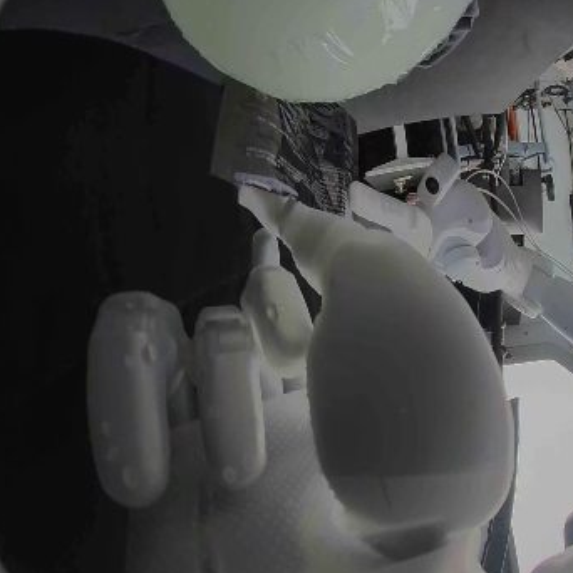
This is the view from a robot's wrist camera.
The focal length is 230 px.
3D dist point <305, 59> to point <309, 64> (meters) ... 0.003
point <344, 61> distance from viewpoint (meters) ... 0.071
est. distance point <304, 46> to point <344, 61> (meters) ... 0.018
